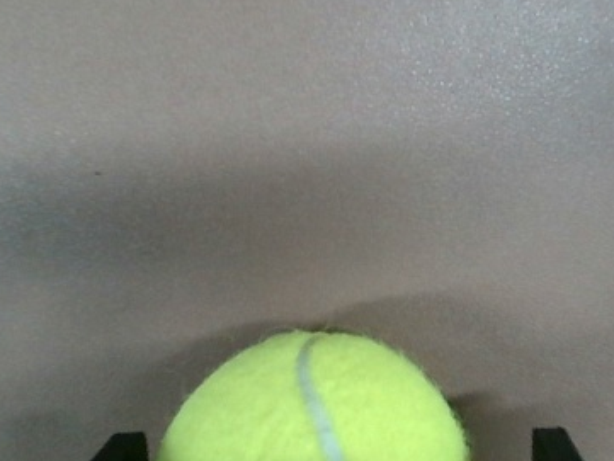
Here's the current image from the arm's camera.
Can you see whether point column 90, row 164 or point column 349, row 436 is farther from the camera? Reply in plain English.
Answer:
Comparing point column 349, row 436 and point column 90, row 164, the more distant object is point column 90, row 164.
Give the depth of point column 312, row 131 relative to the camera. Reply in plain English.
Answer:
Point column 312, row 131 is at a depth of 162 millimetres.
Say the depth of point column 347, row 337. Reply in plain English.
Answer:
Measured from the camera, point column 347, row 337 is 143 millimetres away.
